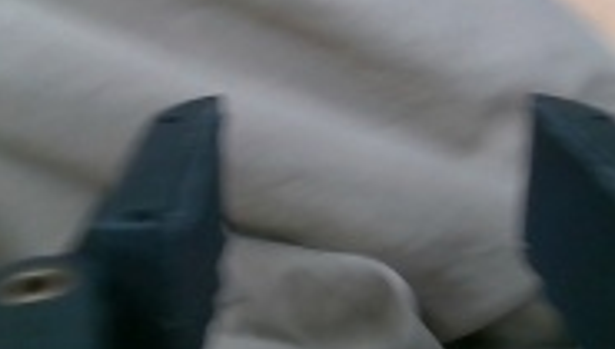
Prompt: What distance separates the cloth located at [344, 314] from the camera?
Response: 17.6cm

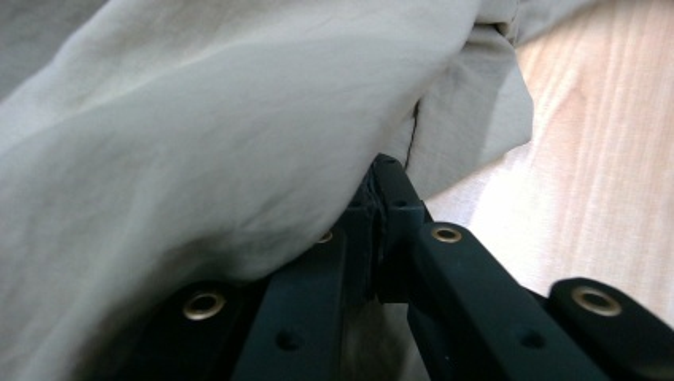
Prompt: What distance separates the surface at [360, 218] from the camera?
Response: 8.9cm

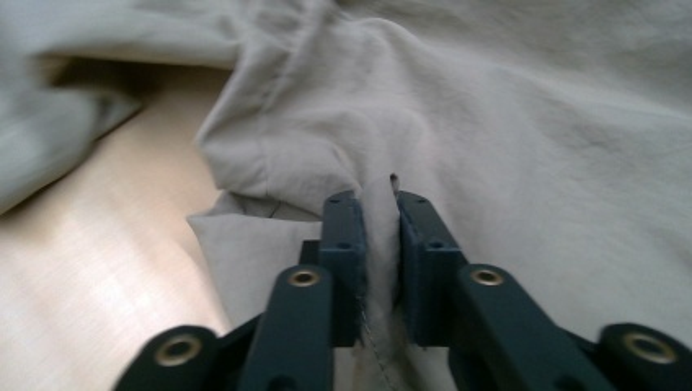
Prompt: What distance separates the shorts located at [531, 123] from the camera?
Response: 16.6cm

